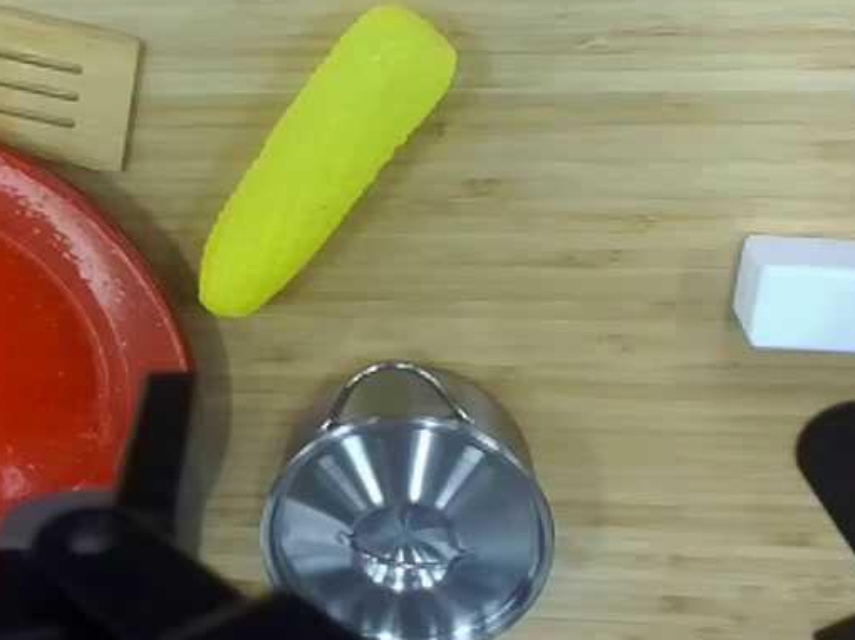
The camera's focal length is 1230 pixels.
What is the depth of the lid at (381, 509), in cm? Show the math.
Real size ≈ 11.9 cm
Edge pixels: (295, 456), (532, 602)
Size in the image = √((532 − 295)² + (602 − 456)²) = 278 px
Distance from the camera = focal length × real size ÷ size in the image = 1230 × 11.9 ÷ 278 = 52.7 cm
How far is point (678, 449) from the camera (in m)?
0.551
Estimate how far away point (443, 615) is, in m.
0.522
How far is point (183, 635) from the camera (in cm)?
9.4
